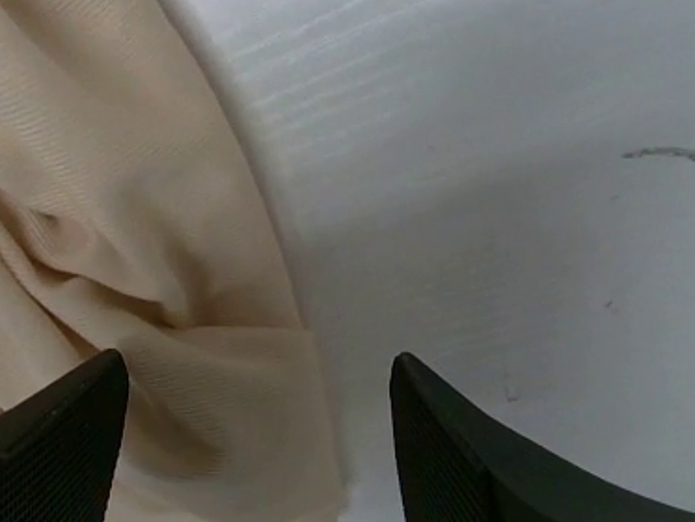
(1) What's the z-distance of the table at pixel (585, 107) from the camera? Report lengths in cm. Digits only.
Solution: 15.6
(2) Give the 3D distance separating the table at pixel (585, 107) and the spot at pixel (79, 297). Report lengths in cm. Digits only.
Solution: 11.7
(3) Check whether the distance from the camera to the spot at pixel (675, 414) is below 40 centimeters. (Y/N)
Solution: Y
